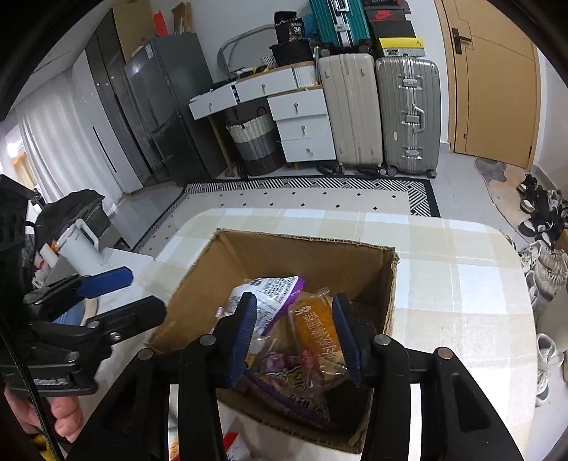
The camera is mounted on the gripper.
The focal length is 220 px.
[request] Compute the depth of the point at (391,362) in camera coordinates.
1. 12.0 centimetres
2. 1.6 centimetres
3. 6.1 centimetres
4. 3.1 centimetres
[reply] 3.
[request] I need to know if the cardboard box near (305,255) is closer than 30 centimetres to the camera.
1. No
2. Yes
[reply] 2.
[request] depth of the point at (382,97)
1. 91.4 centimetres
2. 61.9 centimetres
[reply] 1.
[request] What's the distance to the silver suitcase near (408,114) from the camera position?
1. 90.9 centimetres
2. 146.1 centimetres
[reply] 1.
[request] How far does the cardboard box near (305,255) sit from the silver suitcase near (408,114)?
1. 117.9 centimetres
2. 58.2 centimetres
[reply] 1.
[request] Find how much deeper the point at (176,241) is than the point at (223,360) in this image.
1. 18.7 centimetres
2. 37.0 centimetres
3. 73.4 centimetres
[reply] 2.
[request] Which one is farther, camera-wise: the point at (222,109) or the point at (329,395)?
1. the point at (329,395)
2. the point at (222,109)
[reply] 2.
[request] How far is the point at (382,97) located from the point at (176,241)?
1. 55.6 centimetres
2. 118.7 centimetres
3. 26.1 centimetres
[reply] 2.
